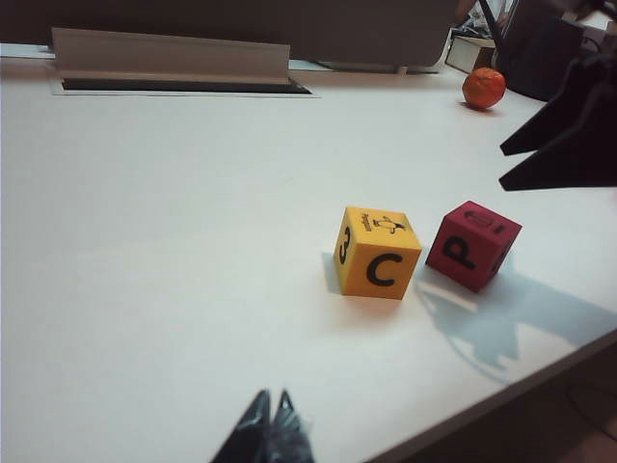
Operator: If someone named the wrong side of the red-pink block at (474, 238) for the yellow cube at (378, 248) from the camera's view, which side would the error say: right or left? Answer in JSON.
Robot: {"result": "right"}
Operator: If the arm must stay on the far side of the red-pink block at (474, 238) from the yellow cube at (378, 248), which side of the red-pink block at (474, 238) should it be on, left or right? Answer in JSON.
Robot: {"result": "right"}
